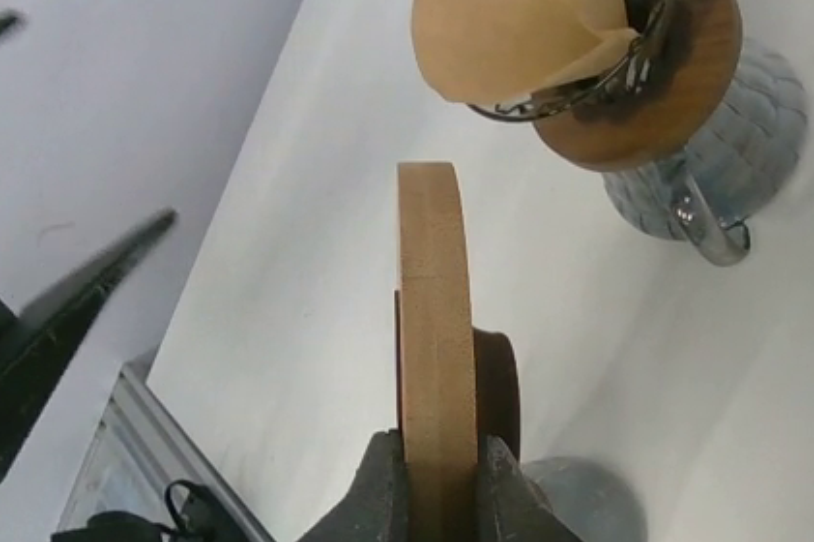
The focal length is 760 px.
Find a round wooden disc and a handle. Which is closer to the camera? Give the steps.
Round wooden disc: pixel (436, 310), depth ≈ 13.4 cm
Handle: pixel (724, 244), depth ≈ 34.5 cm
Comparison: 13.4 < 34.5
Closer to the camera: round wooden disc
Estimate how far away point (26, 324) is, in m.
0.273
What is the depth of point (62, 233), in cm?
70.7
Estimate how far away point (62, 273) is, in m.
0.724
